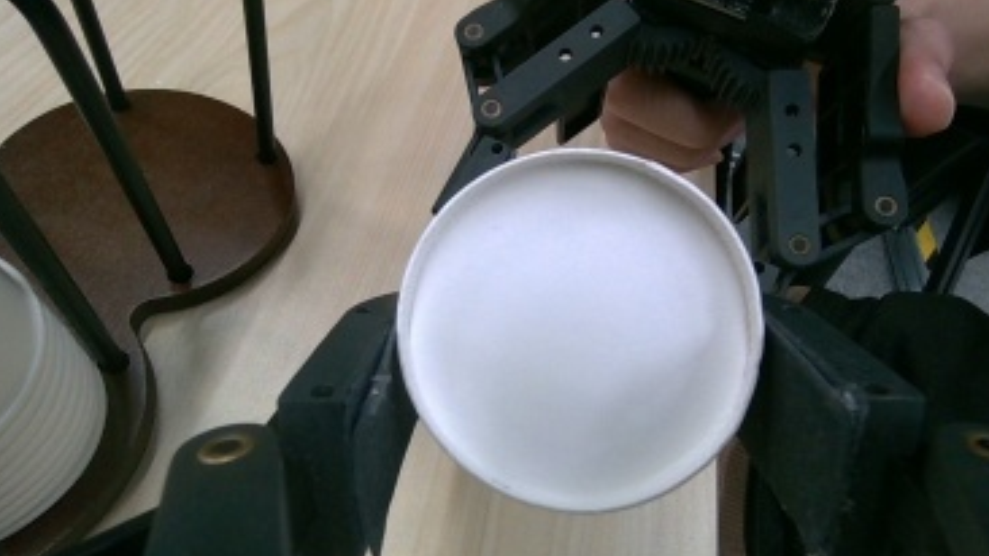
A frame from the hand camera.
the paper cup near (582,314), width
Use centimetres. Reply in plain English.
A grasp on the paper cup near (582,314) requires a jaw opening of about 4.9 cm.
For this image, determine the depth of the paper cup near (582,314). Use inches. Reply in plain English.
The paper cup near (582,314) has a depth from the camera of 3.1 in.
